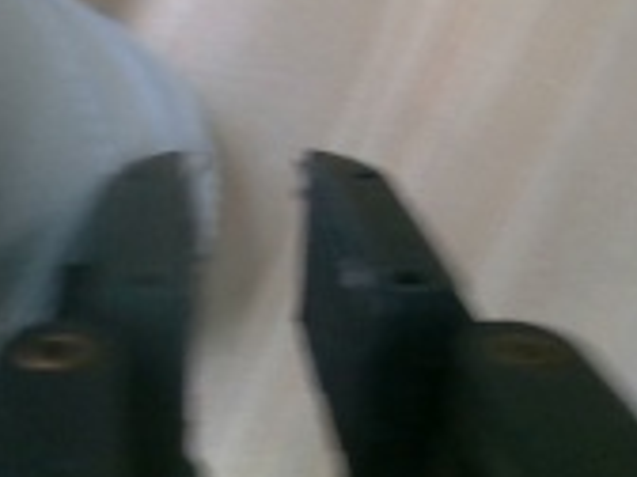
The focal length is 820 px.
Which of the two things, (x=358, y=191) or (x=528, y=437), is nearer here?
(x=528, y=437)

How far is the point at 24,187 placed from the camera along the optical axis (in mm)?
89

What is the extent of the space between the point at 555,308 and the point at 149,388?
111mm

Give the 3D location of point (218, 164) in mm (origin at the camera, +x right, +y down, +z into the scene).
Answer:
(-21, -15, 167)

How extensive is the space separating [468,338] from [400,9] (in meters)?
0.105

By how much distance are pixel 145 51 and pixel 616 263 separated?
9.9 centimetres

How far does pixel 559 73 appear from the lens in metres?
0.169

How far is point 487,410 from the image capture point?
0.226 ft

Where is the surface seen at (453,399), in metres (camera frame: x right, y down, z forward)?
(0.011, 0.014, 0.077)

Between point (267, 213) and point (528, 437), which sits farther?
point (267, 213)

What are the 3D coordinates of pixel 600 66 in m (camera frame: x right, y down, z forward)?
(0.053, -0.034, 0.169)

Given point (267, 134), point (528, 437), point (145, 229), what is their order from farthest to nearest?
point (267, 134)
point (145, 229)
point (528, 437)

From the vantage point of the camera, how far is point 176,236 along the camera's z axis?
0.085 meters

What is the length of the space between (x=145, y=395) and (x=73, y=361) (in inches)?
0.40

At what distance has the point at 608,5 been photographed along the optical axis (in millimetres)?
169

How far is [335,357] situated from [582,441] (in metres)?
0.029

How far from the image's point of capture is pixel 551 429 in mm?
67

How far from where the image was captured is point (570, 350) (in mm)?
77

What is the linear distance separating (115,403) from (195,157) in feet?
0.321

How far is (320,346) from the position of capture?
3.73 inches

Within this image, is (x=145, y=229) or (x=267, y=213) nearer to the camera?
(x=145, y=229)

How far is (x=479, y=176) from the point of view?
0.553 ft

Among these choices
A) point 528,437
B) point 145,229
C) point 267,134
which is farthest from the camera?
point 267,134
